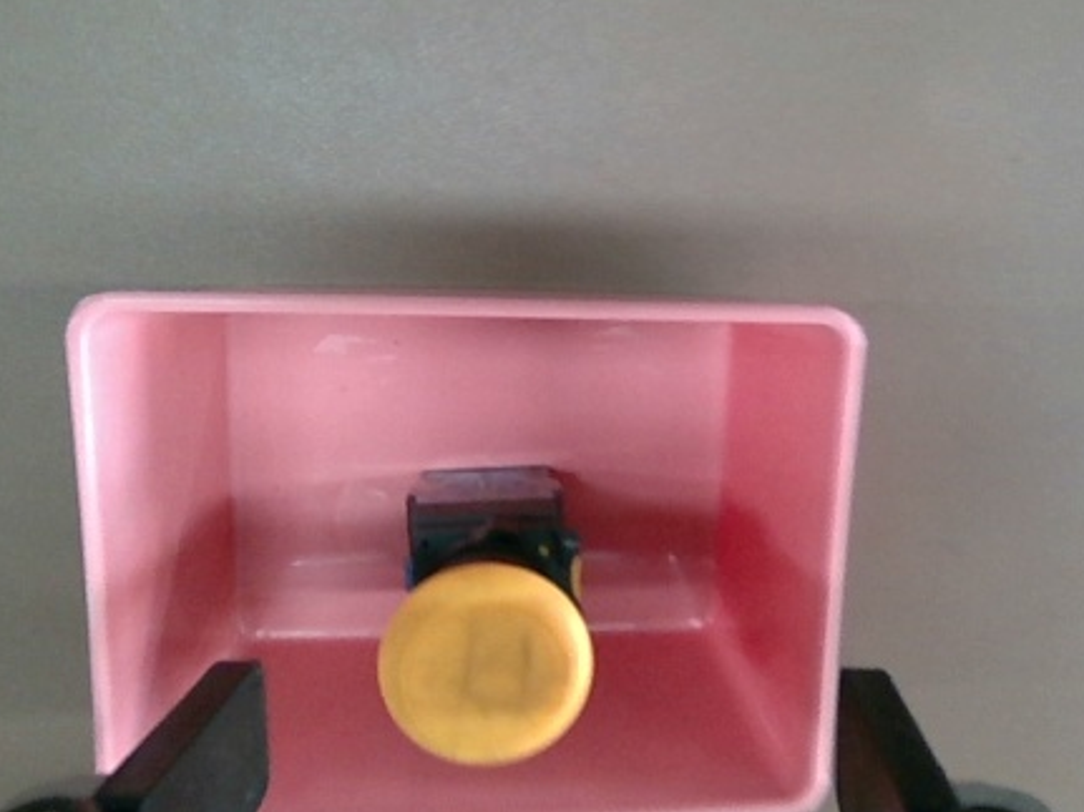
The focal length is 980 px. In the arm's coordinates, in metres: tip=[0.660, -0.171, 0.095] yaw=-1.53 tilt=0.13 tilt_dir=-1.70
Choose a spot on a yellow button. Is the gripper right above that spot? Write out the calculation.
Yellow button: pixel (486, 664)
Where the gripper would land: (553, 645)
Offset right in the picture ≈ -0.012 m
Offset up in the picture ≈ -0.004 m
Picture right, in the arm's axes = (cos(yaw), sin(yaw)) = (cos(-1.53), sin(-1.53)) = (0.041, -0.999)
Picture up, in the arm's axes = (-sin(yaw), cos(yaw)) = (0.999, 0.041)
Move = offset right × picture right + offset up × picture up = -0.012 × (0.041, -0.999) + (-0.004) × (0.999, 0.041) = (-0.004, 0.012) m
Target = tip + move = (0.660, -0.171) + (-0.004, 0.012) = (0.656, -0.159) m
Length of the move = √((-0.004)² + 0.012²) = 0.013 m
Lined up (within 0.02 m)? 0.013 < 0.02, so yes
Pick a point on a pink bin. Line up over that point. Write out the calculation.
Pink bin: pixel (793, 461)
Where the gripper would land: (553, 645)
Offset right in the picture ≈ 0.058 m
Offset up in the picture ≈ 0.023 m
Picture right, in the arm's axes = (cos(yaw), sin(yaw)) = (cos(-1.53), sin(-1.53)) = (0.041, -0.999)
Picture up, in the arm's axes = (-sin(yaw), cos(yaw)) = (0.999, 0.041)
Move = offset right × picture right + offset up × picture up = 0.058 × (0.041, -0.999) + 0.023 × (0.999, 0.041) = (0.025, -0.057) m
Target = tip + move = (0.660, -0.171) + (0.025, -0.057) = (0.685, -0.228) m
Length of the move = √(0.025² + (-0.057)²) = 0.062 m
Lined up to begin with (within 0.02 m)? 0.062 ≥ 0.02, so no
